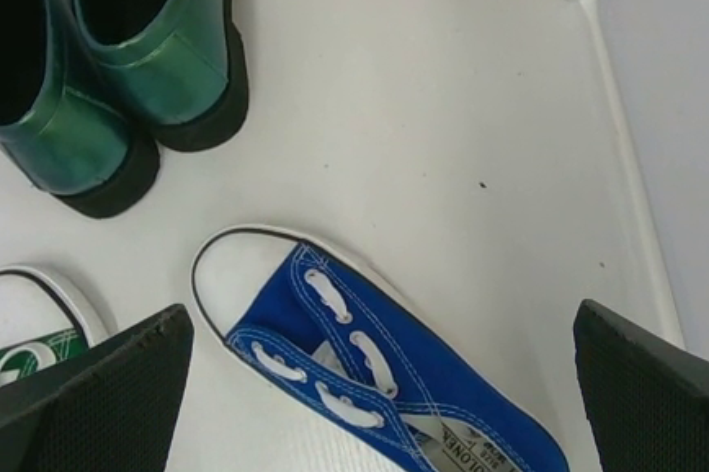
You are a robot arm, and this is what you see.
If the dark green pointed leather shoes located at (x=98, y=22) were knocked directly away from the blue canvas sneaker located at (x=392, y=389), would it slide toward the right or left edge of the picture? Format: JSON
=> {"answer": "left"}
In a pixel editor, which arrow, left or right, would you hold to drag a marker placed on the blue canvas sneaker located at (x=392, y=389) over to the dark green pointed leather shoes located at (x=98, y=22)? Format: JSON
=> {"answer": "left"}
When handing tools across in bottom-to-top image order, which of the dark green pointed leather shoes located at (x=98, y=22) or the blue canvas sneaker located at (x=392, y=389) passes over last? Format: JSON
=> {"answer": "the dark green pointed leather shoes"}
